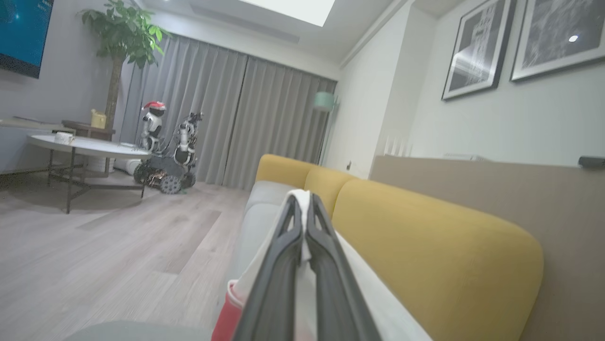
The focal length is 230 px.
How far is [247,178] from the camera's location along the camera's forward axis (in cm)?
367.2

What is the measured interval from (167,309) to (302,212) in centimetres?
110.9

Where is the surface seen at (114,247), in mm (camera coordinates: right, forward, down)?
(-1035, 1246, 366)

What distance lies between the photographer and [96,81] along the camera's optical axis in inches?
99.16

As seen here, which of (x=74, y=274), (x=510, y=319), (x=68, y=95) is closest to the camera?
(x=510, y=319)

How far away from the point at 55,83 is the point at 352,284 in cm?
313.1

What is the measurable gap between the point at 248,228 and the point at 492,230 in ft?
3.098

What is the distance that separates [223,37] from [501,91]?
3462 millimetres

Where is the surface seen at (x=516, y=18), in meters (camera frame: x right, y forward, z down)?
(1.178, 1.188, -0.895)

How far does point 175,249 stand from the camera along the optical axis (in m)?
1.406

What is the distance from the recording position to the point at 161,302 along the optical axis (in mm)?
943

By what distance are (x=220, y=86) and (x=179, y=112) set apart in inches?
28.29

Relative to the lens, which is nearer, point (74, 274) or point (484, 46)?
point (74, 274)

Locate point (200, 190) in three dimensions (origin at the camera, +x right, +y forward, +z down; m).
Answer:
(-1.313, 2.994, 0.117)

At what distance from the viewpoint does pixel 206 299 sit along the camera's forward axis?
103.4 centimetres

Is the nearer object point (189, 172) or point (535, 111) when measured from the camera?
point (535, 111)

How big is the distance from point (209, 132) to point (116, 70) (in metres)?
1.282

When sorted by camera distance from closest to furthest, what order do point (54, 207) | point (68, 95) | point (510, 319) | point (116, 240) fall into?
point (510, 319), point (116, 240), point (54, 207), point (68, 95)

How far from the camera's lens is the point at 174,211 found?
2037 millimetres

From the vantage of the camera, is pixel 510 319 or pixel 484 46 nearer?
pixel 510 319

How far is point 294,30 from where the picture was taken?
307.6 centimetres

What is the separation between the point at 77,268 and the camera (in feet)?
3.304

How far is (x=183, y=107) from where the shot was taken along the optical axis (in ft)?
11.112
